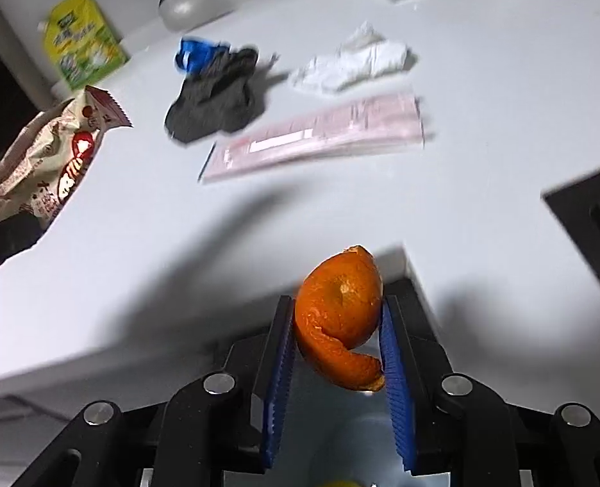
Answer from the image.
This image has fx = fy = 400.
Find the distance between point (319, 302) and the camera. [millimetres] 113 millimetres
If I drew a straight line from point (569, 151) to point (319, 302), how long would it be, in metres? 0.228 metres
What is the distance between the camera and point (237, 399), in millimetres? 76 millimetres
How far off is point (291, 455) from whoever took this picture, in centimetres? 43.0 centimetres
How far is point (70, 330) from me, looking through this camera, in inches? 11.2 inches
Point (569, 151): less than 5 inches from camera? no
